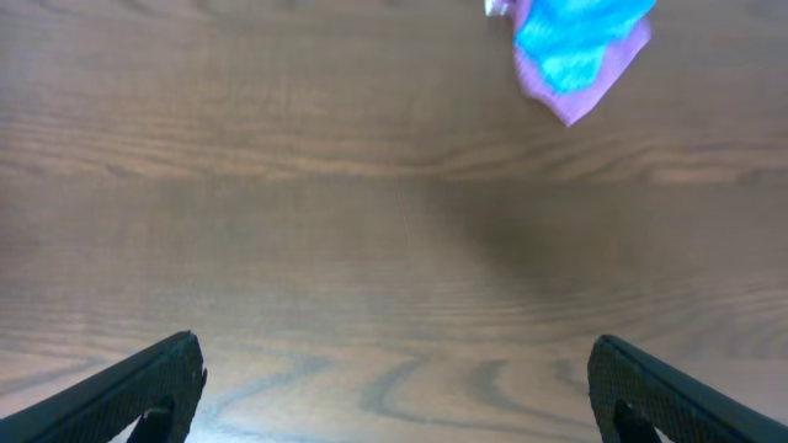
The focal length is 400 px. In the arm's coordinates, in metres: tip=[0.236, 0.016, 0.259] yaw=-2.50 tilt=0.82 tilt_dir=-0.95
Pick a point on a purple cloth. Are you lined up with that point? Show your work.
Purple cloth: pixel (570, 105)
Where the gripper would land if it went straight down: (383, 379)
Error right in the image ≈ 0.207 m
Error up in the image ≈ 0.290 m
Image right, in the arm's axes = (cos(yaw), sin(yaw)) = (cos(-2.50), sin(-2.50)) = (-0.801, -0.598)
Image up, in the arm's axes = (-sin(yaw), cos(yaw)) = (0.598, -0.801)
Move = error right · image right + error up · image up = 0.207 · (-0.801, -0.598) + 0.290 · (0.598, -0.801) = (0.008, -0.356) m
Target = tip + move = (0.236, 0.016) + (0.008, -0.356) = (0.244, -0.340) m
Length of the move = √(0.008² + (-0.356)²) = 0.356 m
Lined up (within 0.02 m)? 0.356 ≥ 0.02, so no
